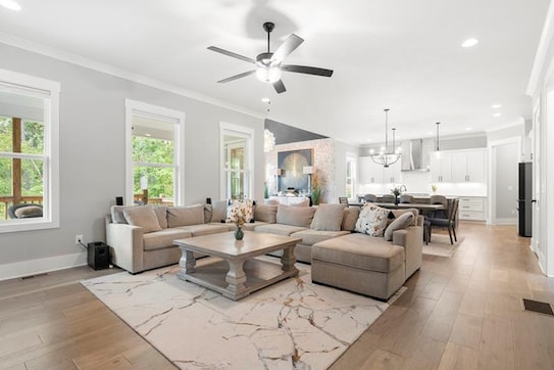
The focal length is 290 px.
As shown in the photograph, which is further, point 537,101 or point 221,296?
point 537,101

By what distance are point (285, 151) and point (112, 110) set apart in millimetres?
8401

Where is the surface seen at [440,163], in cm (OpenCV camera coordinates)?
(550, -76, 986)

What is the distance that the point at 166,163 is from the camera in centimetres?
516

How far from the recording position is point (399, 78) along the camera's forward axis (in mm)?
4596

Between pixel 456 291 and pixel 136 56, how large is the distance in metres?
4.88

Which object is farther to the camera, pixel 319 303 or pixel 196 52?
pixel 196 52

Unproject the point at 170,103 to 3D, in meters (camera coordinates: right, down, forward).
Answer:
(-1.91, -1.46, 5.05)

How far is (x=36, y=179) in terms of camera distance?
12.2 ft

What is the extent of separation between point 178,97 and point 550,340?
18.2 ft

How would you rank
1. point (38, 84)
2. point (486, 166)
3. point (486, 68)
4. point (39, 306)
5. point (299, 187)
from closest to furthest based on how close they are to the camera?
1. point (39, 306)
2. point (38, 84)
3. point (486, 68)
4. point (486, 166)
5. point (299, 187)

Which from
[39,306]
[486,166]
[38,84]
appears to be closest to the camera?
[39,306]

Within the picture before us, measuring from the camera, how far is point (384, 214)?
12.7 feet

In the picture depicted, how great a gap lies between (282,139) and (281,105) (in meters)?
6.20

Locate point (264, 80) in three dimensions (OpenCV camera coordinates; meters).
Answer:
(-0.14, -1.18, 3.19)

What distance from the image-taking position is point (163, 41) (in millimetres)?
3420

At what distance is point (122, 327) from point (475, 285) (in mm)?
3672

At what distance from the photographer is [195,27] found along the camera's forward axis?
310cm

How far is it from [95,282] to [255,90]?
3867 millimetres

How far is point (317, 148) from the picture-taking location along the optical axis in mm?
10929

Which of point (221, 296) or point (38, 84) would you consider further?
point (38, 84)

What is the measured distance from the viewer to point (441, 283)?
3438mm

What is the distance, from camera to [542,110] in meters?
4.00
